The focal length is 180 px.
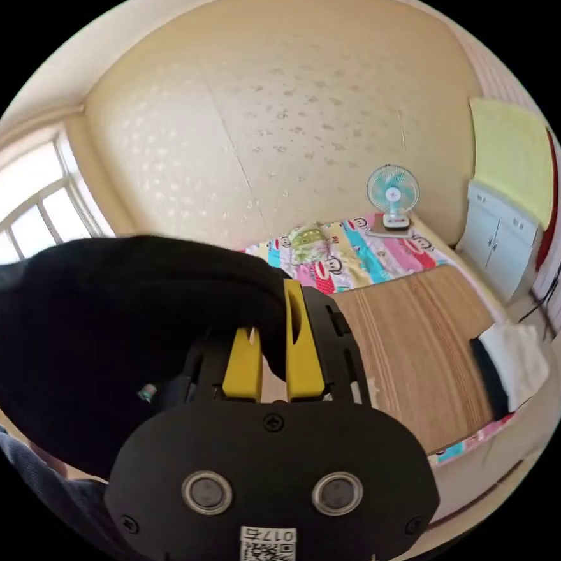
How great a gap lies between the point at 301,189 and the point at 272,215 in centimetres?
32.7

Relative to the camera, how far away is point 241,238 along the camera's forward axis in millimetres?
1628

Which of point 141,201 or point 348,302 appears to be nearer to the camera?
point 348,302

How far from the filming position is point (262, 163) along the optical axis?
1217 millimetres

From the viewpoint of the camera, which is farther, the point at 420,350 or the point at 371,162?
the point at 371,162

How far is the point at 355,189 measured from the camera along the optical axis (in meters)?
1.272

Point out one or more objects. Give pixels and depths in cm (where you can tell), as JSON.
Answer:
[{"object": "cabinet", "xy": [502, 247]}, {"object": "fan", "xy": [393, 192], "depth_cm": 100.4}, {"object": "window", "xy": [30, 221]}, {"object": "colourful sheet", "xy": [349, 259], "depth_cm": 107.4}, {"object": "striped bamboo mat", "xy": [407, 349], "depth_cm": 57.3}]

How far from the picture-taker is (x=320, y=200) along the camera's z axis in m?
1.368

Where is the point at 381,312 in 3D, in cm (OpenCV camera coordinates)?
(46.3, 14.4, 73.5)

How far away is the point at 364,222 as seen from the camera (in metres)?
1.318

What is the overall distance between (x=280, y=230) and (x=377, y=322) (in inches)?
44.84

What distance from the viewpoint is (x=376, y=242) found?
110.6 centimetres

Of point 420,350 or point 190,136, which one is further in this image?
point 190,136

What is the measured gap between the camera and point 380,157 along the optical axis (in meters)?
1.084

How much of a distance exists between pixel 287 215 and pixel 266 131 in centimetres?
71.1

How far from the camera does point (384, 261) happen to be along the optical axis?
96.2 cm

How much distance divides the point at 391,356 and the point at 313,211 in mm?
1229

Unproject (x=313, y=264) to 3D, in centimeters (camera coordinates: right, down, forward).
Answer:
(21.6, -10.3, 115.6)
